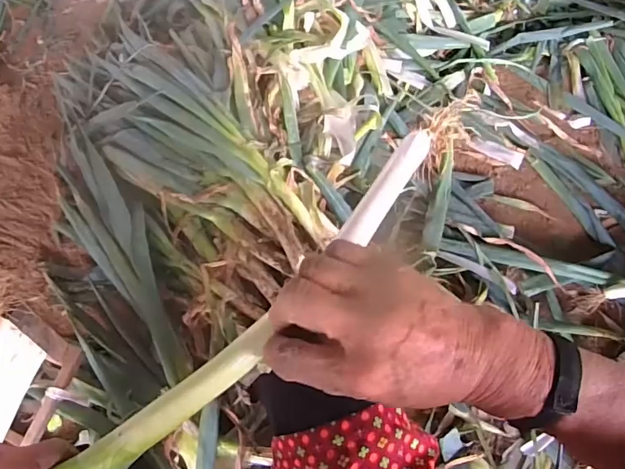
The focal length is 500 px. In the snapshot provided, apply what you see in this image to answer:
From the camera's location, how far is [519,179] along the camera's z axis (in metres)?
1.109

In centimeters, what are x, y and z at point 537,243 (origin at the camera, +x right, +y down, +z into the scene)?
(55.3, 3.3, 112.5)

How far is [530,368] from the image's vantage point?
29.1 centimetres

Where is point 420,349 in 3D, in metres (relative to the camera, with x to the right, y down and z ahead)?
(0.062, 0.063, 0.268)

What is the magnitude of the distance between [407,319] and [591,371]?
0.160m

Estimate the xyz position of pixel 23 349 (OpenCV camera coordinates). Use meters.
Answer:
(-0.448, 0.196, 0.688)

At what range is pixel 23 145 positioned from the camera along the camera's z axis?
128.0 cm

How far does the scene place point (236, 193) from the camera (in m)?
0.945

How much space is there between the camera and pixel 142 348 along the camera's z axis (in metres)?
0.914

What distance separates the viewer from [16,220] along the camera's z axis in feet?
3.765

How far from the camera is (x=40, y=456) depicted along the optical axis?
25.7 centimetres

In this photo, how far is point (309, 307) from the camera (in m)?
0.266

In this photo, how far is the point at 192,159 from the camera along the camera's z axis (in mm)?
1007
